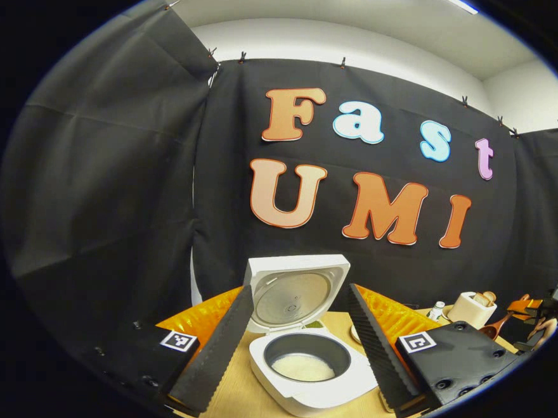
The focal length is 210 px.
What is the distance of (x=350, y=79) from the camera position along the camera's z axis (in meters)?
0.769

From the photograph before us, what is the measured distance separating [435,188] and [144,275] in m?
1.292

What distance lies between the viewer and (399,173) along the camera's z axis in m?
0.763

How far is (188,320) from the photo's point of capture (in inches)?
3.57

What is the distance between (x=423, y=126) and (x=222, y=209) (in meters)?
1.088

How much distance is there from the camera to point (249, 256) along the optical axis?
0.927 metres

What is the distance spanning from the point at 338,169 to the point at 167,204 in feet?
2.365

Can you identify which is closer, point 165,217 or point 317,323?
point 317,323

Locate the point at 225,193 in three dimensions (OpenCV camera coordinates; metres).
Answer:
(-0.250, -0.080, 0.918)

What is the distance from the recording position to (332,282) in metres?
0.431

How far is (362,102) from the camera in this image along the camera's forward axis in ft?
2.522

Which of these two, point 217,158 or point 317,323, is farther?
point 217,158

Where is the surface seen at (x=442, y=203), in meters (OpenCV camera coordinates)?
(0.764, -0.025, 0.730)

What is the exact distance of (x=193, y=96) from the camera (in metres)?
0.752

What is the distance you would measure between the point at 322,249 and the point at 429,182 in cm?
61.6

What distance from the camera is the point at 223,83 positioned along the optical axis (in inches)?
33.58

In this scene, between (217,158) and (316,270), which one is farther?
(217,158)
